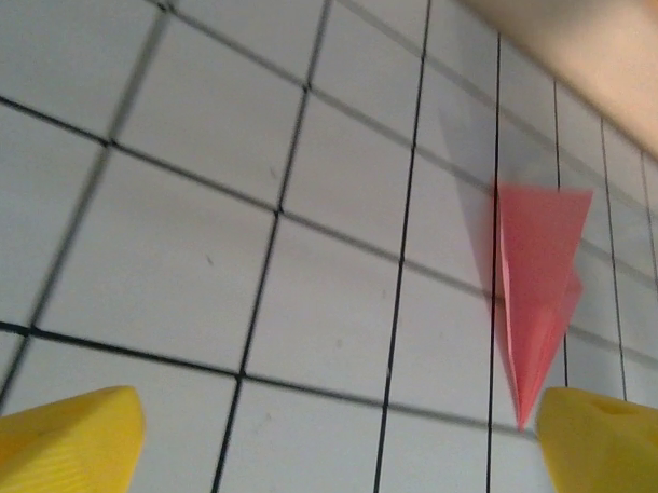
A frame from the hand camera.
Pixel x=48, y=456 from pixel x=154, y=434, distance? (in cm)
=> 15.2 cm
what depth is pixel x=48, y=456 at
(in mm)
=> 65 mm
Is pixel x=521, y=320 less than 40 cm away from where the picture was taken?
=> yes
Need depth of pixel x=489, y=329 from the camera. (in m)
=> 0.339 m
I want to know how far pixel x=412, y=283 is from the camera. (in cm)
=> 30.9 cm
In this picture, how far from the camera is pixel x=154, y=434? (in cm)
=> 20.1 cm
